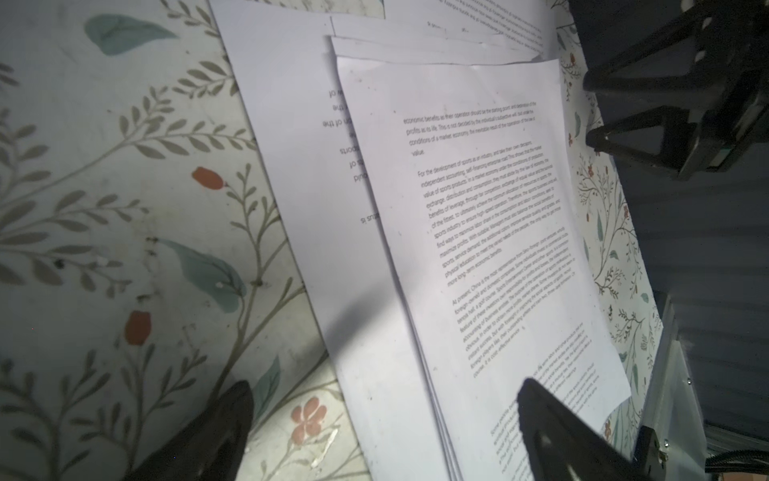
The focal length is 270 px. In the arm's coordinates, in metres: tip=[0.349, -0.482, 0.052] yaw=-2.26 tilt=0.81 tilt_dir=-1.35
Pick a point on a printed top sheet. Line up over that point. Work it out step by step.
Printed top sheet: at (479, 233)
Where the gripper would land: (344, 372)
Gap right in the picture ≈ 0.094 m
Gap up in the picture ≈ 0.066 m
Picture right, in the arm's axes = (cos(yaw), sin(yaw)) = (cos(-2.26), sin(-2.26)) = (-0.636, -0.772)
Picture up, in the arm's axes = (-sin(yaw), cos(yaw)) = (0.772, -0.636)
Move = gap right * picture right + gap up * picture up = 0.094 * (-0.636, -0.772) + 0.066 * (0.772, -0.636) = (-0.009, -0.115) m
New position = tip + move = (0.349, -0.482) + (-0.009, -0.115) = (0.340, -0.597) m
Distance to move = sqrt((-0.009)^2 + (-0.115)^2) = 0.115 m
Lined up before the move (within 0.02 m)? 0.115 >= 0.02, so no
